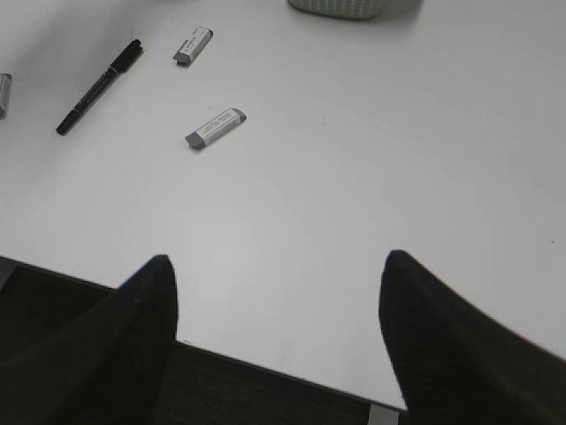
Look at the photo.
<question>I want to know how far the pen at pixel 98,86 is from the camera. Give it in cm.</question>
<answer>Its depth is about 45.1 centimeters.</answer>
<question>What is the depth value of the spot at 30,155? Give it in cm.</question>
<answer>About 41.3 centimeters.</answer>
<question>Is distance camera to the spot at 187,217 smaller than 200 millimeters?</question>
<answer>No.</answer>
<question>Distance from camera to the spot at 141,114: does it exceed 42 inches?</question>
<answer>No.</answer>
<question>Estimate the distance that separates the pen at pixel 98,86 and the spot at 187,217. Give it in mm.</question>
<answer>Approximately 185 millimeters.</answer>
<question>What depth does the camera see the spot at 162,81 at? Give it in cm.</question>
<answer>46.0 centimeters or so.</answer>
